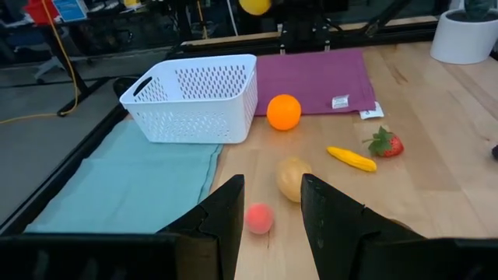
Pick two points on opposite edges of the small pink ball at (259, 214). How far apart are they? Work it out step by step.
Physical size ≈ 3.1 cm
Edge pixels: (259, 203), (259, 234)
Size in the image = 234 − 203 = 31 px
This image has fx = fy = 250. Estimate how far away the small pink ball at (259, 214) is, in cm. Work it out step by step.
Depth = focal length × physical size ÷ size in the image = 250 × 3.1 ÷ 31 = 25.0 cm
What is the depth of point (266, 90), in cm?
48.7
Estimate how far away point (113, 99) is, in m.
2.38
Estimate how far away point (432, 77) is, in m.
0.45
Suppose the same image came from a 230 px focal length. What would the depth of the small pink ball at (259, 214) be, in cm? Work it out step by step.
Depth = focal length × physical size ÷ size in the image = 230 × 3.1 ÷ 31 = 23.0 cm
